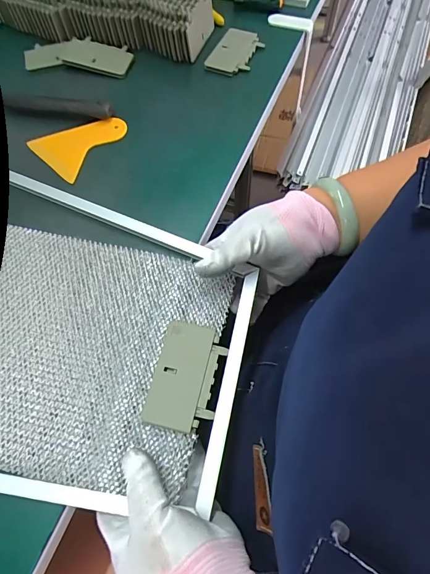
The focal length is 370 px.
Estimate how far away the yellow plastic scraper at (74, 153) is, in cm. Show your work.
Endpoints: (58, 176), (120, 118)
Actual span ≈ 9.8 cm
Span in pixels = √((120 - 58)² + (176 - 118)²) = 85 px
Distance from the camera = focal length · actual span / span in pixels = 370 · 9.8 / 85 = 42.7 cm
